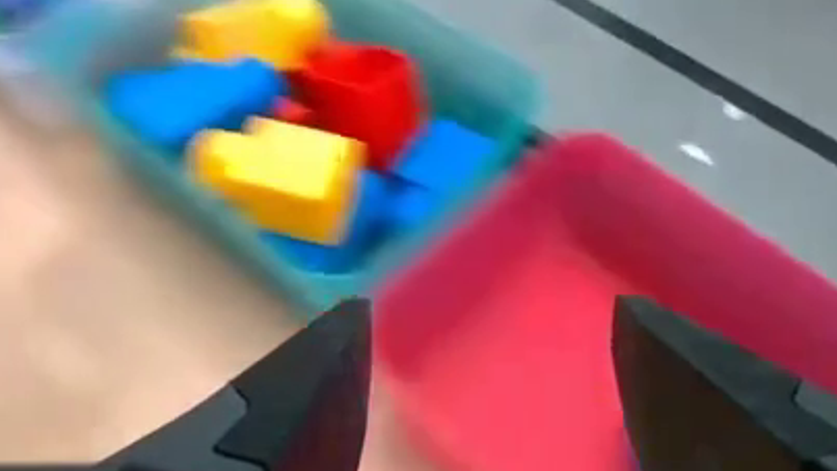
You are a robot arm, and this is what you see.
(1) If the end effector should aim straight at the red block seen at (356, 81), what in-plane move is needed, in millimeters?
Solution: Jog 41 mm to the left and 5 mm up.
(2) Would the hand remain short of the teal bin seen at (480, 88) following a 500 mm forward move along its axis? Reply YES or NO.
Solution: NO
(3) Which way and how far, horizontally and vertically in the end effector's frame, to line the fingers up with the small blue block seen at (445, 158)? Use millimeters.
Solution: The in-plane displacement from the gripper axis to the small blue block seen at (445, 158) amounts to 3 mm to the left and 24 mm down.
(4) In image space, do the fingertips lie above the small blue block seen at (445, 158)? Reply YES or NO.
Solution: NO.
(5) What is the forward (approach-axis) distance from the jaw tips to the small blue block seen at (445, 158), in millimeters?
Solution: Estimated 175 mm.
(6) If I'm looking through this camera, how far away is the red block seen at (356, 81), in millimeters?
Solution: Roughly 286 mm from the viewpoint.
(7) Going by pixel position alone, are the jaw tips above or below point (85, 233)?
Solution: The jaw tips appear below point (85, 233) in the photo.
